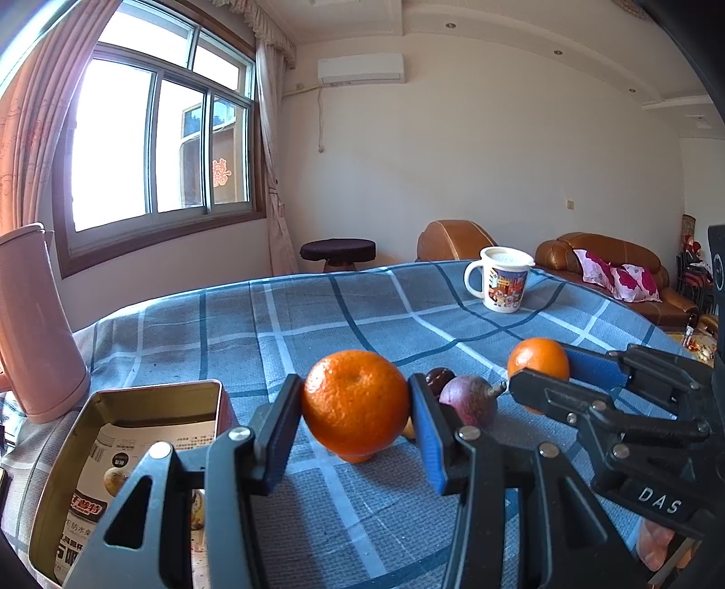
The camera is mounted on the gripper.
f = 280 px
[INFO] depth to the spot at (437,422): 8 cm
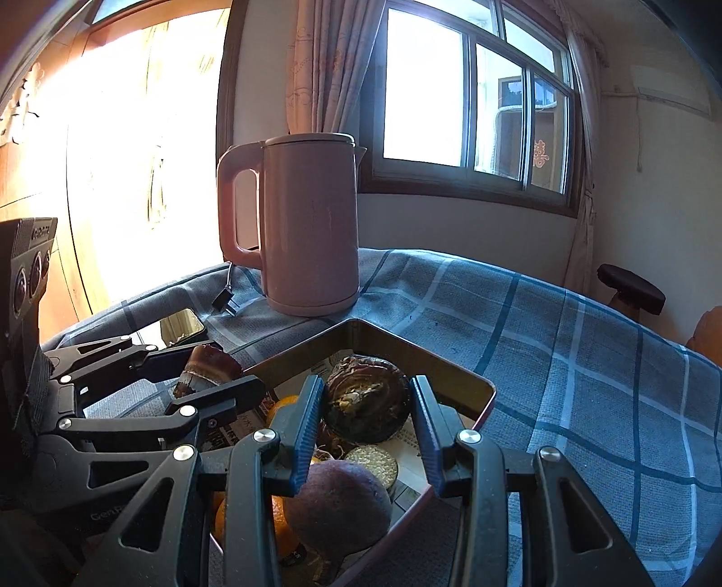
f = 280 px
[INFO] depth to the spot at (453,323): 32 cm
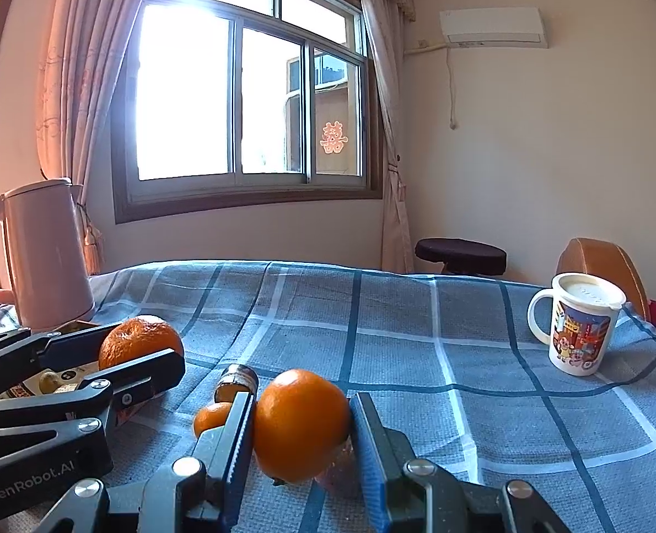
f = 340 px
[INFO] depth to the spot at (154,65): 112 cm
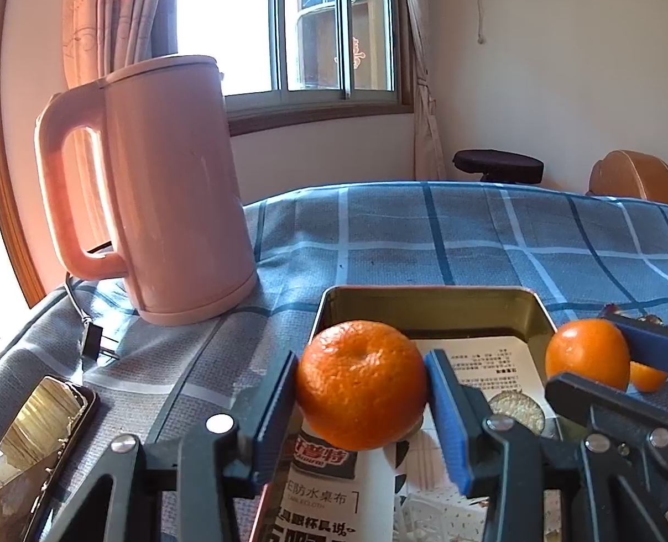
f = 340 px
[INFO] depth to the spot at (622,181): 107 cm
